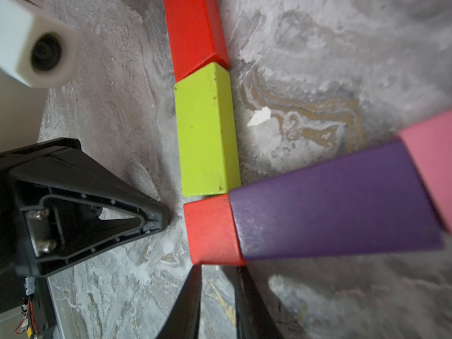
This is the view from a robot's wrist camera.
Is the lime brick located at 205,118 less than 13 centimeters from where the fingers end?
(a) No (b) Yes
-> b
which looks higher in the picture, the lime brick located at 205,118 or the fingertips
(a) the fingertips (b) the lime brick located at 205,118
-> b
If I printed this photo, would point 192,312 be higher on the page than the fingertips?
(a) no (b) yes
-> a
